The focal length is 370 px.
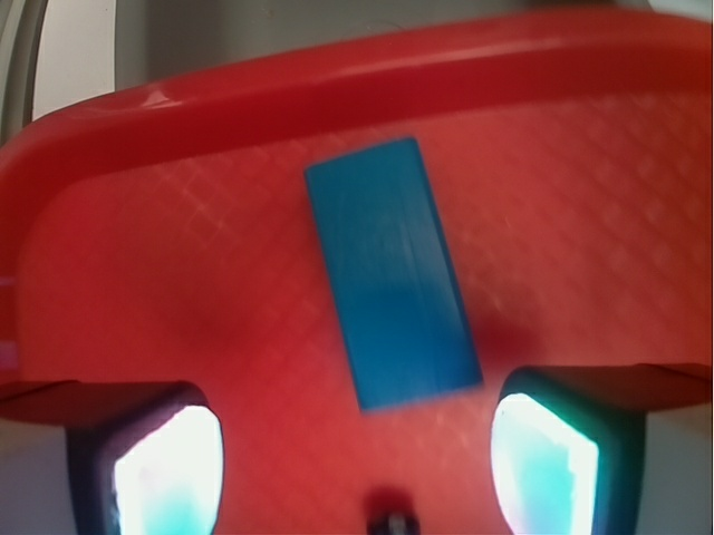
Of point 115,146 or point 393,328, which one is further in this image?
point 115,146

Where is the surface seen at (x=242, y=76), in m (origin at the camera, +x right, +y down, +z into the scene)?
(-0.026, -0.052, 0.095)

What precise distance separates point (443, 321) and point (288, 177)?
6.0 centimetres

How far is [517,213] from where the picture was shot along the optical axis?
0.323 ft

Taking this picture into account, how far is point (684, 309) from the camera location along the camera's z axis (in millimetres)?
91

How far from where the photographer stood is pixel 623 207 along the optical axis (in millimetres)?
94

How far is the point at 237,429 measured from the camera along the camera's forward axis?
0.11 meters

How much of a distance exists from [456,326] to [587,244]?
46 millimetres

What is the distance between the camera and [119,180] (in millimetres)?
117

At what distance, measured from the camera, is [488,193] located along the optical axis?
10.0cm

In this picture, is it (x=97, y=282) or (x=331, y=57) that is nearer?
(x=331, y=57)

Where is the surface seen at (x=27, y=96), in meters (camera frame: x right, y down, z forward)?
(-0.124, -0.070, 0.132)

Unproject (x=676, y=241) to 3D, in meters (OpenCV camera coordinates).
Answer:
(0.091, -0.009, 0.092)

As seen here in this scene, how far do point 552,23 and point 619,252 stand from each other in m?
0.06

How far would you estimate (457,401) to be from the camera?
9.9cm

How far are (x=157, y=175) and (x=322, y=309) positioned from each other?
68 millimetres

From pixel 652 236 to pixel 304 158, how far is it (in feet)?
0.32

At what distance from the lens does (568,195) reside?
97 mm

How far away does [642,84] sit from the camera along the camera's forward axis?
9.1 cm

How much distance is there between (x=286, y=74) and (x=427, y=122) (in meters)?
0.04

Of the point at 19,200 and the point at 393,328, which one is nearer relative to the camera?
the point at 393,328
